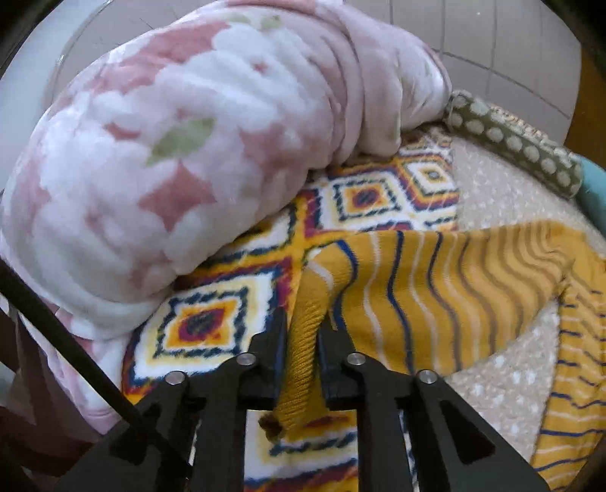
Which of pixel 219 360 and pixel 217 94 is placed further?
pixel 219 360

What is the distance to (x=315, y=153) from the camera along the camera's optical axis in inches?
9.39

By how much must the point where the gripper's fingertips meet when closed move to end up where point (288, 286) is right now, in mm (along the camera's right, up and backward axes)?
(-11, 6, -77)

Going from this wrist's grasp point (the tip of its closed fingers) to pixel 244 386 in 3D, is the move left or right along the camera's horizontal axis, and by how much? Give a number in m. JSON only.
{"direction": "left", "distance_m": 0.018}

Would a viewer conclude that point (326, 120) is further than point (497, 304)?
Yes

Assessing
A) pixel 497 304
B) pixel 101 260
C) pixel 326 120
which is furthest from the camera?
pixel 326 120

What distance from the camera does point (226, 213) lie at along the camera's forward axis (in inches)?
7.19

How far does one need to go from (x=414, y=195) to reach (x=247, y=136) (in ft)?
0.739

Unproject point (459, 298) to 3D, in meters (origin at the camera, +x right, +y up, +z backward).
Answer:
(0.133, -0.037, -0.161)

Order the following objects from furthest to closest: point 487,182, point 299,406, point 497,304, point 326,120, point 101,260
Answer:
point 487,182 → point 326,120 → point 497,304 → point 101,260 → point 299,406

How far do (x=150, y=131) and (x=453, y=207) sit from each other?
33.9cm

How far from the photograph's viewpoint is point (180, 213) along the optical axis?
15.2cm

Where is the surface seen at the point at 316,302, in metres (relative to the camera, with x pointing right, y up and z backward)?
(0.007, -0.022, -0.106)

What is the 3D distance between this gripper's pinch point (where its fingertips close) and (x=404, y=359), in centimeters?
8.6

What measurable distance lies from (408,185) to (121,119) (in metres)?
0.332

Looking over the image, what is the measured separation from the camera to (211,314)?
0.190 metres

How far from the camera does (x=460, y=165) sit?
1.074 ft

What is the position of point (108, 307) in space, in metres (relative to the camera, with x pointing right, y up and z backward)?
(-0.154, -0.043, -0.136)

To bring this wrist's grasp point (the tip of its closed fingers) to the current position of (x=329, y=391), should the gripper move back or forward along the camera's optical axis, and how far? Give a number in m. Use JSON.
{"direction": "back", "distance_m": 0.067}

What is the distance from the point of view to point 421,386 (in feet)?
0.190

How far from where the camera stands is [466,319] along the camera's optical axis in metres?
0.146

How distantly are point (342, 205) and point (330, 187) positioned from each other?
39 mm

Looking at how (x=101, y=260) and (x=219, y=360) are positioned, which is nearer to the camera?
(x=101, y=260)

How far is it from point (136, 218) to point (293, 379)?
0.463ft

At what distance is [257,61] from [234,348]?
240 millimetres

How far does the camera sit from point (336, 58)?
0.577 ft

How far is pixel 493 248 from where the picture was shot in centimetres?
19.0
